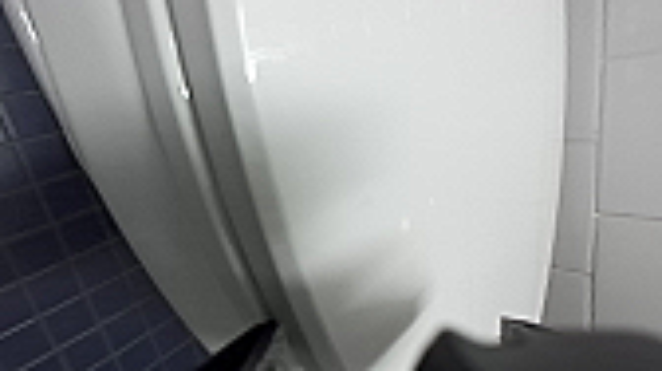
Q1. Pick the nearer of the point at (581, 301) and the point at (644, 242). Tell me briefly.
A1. Looks like the point at (644, 242).

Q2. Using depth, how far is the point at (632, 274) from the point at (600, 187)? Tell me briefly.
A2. About 10 centimeters apart.

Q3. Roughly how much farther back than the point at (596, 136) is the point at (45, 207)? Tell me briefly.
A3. About 7 centimeters.

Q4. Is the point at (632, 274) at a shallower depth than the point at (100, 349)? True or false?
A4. True

